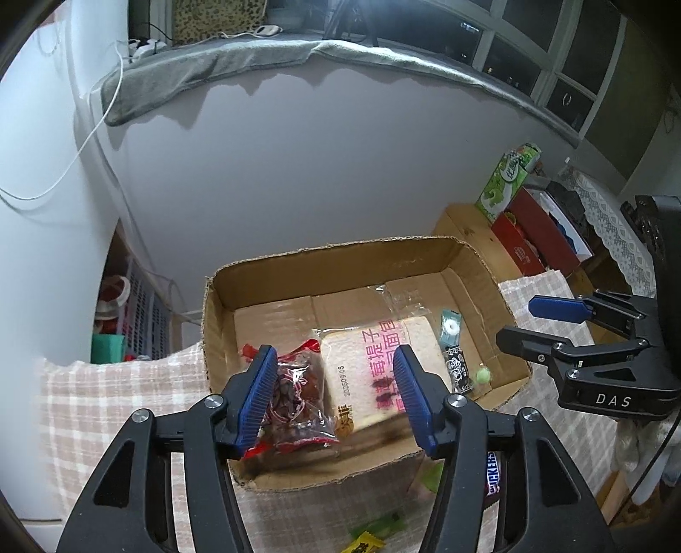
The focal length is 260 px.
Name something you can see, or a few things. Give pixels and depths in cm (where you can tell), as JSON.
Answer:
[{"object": "red-and-clear snack bag", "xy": [298, 391]}, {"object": "wrapped bread slice", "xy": [375, 366], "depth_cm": 18.8}, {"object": "shallow cardboard box", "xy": [324, 259], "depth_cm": 22.8}, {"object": "yellow candy", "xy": [364, 547]}]

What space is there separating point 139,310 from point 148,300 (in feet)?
0.270

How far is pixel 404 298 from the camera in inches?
10.69

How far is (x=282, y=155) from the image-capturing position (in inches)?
20.03

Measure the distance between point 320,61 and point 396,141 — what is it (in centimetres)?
27.4

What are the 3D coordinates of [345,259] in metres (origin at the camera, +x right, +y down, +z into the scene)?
(0.009, -0.021, 0.237)

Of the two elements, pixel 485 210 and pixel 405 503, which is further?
pixel 485 210

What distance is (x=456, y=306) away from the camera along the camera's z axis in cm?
27.8

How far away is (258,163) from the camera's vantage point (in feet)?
1.661

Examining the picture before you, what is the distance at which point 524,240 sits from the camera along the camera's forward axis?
65.5 cm

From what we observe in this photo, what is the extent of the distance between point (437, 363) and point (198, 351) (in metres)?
0.217

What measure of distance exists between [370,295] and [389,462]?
16.9 centimetres

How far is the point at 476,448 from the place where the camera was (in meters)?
0.053

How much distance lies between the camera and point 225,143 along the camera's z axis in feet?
1.445

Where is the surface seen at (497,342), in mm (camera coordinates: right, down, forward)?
(107, 40, 146)

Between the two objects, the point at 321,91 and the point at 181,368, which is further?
the point at 321,91

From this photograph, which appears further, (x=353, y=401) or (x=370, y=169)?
(x=370, y=169)

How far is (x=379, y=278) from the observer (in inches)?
10.74
